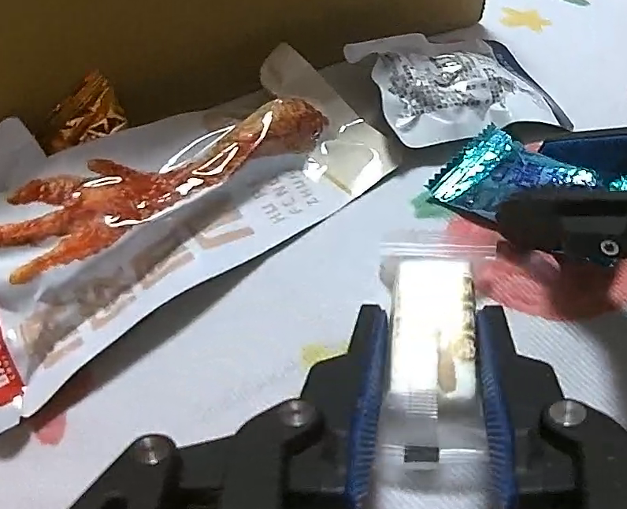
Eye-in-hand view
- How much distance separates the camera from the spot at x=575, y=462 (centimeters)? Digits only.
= 6.6
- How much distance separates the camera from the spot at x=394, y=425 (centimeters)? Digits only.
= 10.8
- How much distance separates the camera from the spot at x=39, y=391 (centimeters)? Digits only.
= 12.2
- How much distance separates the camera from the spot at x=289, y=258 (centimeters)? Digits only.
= 15.0
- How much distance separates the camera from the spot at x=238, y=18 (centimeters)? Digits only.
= 16.5
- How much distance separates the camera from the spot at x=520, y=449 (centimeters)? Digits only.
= 7.2
